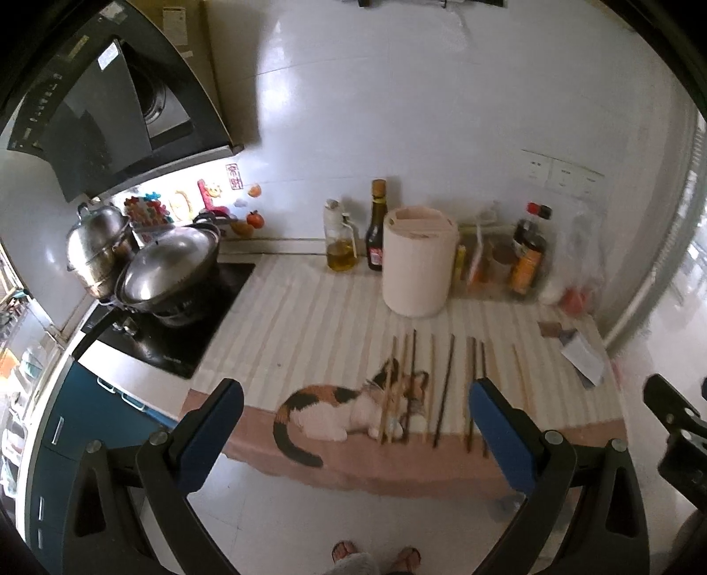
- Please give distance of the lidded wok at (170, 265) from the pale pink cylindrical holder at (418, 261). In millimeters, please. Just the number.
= 583
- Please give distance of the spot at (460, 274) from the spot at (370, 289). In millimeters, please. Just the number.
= 223
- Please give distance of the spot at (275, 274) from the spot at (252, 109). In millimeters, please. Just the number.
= 450
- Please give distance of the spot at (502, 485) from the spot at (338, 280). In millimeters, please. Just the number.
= 607
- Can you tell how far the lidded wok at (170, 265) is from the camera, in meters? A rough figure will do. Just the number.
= 0.56
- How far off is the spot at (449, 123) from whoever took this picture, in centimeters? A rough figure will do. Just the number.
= 47
